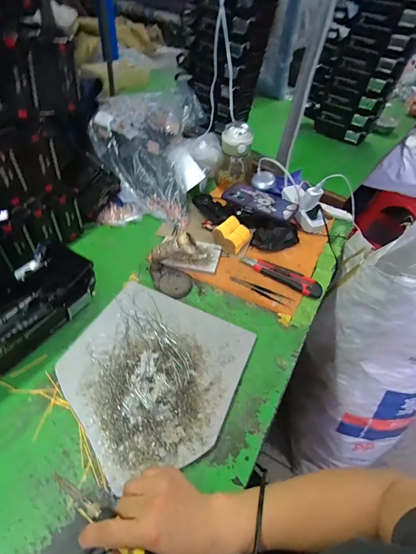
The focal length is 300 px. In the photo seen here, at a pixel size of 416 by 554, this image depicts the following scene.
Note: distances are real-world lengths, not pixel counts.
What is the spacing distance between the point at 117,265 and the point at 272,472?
34.72 inches

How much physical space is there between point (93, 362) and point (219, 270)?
0.945ft

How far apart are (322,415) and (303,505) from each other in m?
0.56

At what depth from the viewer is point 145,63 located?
165.7cm

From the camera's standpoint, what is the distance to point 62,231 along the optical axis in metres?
0.60

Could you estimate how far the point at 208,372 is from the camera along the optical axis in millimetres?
457

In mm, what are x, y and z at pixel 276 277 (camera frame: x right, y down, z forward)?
(137, 1, 602)

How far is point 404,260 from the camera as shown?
2.858 feet

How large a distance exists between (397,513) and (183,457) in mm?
231

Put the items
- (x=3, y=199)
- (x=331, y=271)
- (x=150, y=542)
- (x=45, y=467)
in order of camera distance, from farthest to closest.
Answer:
(x=331, y=271) → (x=3, y=199) → (x=45, y=467) → (x=150, y=542)

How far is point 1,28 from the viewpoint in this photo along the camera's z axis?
382 mm

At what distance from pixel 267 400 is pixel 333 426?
517 millimetres

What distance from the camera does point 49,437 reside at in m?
0.39

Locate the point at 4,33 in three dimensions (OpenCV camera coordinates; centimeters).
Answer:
(-26.1, -31.3, 38.7)

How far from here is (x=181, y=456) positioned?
0.38m

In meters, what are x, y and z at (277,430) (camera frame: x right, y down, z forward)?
(0.238, 0.528, 1.039)

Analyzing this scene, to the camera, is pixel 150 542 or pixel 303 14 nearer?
pixel 150 542

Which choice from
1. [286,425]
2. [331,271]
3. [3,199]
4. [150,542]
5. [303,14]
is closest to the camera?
[150,542]

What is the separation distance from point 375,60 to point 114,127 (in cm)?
89.2

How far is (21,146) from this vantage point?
0.47 meters

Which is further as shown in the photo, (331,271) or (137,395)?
(331,271)

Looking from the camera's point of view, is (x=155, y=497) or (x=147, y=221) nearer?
(x=155, y=497)

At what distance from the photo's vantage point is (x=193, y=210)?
74.5 centimetres
